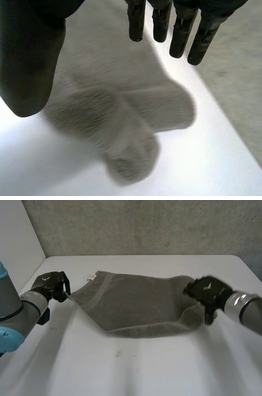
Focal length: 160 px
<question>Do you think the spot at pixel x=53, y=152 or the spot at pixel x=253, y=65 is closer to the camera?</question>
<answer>the spot at pixel x=53, y=152</answer>
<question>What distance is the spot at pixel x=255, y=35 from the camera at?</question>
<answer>20.0 inches</answer>
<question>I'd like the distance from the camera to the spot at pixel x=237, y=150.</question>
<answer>21.2 inches</answer>
